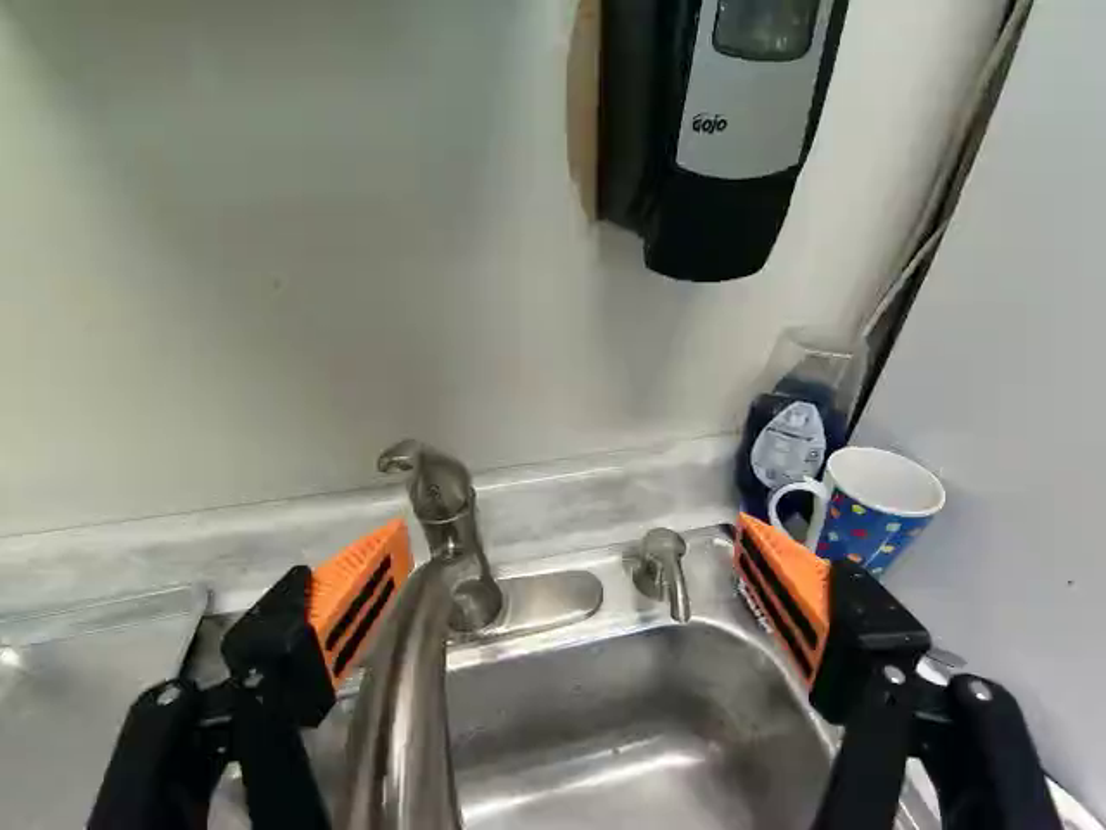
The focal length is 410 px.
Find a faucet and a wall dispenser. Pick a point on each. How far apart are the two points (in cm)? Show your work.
Faucet: pixel (401, 787), depth ~ 15.1 cm
Wall dispenser: pixel (712, 87), depth ~ 21.3 cm
Gap across the image ~ 34.1 cm
Depth gap = 21.3 - 15.1 = 6.2 cm
Distance = sqrt(gap across the image**2 + depth gap**2) = sqrt(34.1**2 + 6.2**2) = 34.7 cm
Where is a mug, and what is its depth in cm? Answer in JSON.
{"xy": [877, 497], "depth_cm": 35.9}
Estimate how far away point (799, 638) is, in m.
0.130
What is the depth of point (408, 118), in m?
0.267
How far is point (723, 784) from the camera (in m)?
0.445
